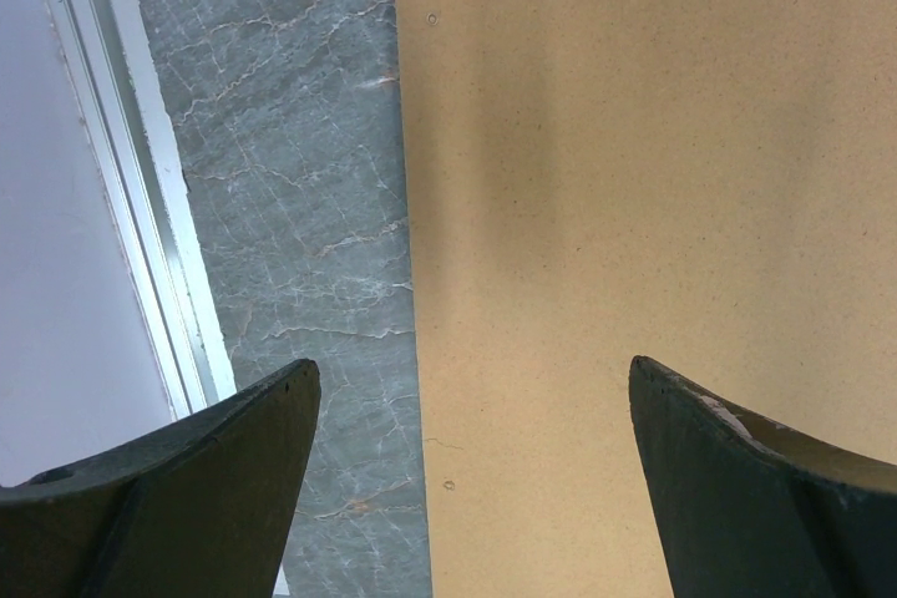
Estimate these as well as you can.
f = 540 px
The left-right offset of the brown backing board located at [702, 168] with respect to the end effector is 8.2 centimeters to the right.
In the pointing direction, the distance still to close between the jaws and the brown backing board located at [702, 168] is 7.6 centimeters.
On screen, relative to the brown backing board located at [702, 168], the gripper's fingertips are lower.
